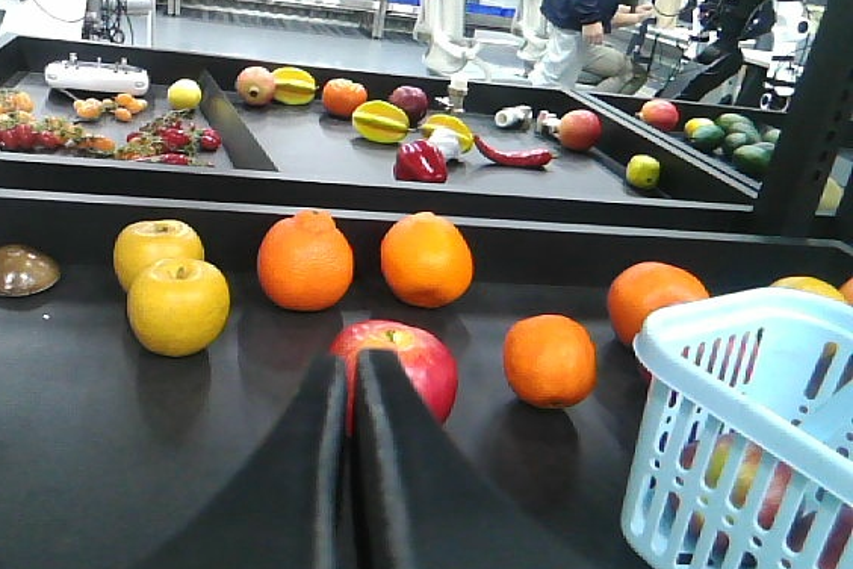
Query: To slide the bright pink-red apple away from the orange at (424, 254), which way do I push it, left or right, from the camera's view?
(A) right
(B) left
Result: (A) right
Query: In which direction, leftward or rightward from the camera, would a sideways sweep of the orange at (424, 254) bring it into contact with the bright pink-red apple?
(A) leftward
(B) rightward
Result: (B) rightward
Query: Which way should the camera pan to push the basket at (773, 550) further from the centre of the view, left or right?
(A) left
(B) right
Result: (A) left
